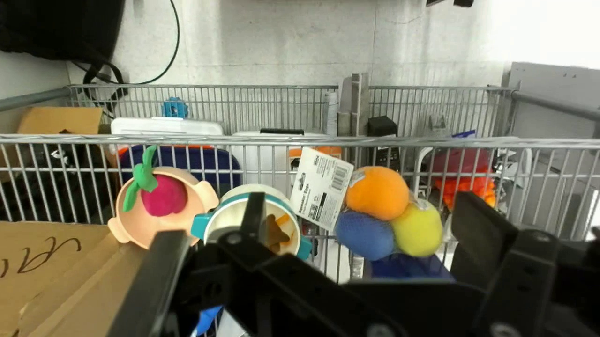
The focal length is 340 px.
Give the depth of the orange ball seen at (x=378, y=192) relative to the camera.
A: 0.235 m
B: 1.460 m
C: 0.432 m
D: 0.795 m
C
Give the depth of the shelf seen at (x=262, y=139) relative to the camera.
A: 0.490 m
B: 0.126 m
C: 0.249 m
A
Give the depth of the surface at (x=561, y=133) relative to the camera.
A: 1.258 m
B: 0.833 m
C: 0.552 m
B
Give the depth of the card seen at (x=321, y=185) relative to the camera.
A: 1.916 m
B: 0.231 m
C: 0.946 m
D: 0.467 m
D
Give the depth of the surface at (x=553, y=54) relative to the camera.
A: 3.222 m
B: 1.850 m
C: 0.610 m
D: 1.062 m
D
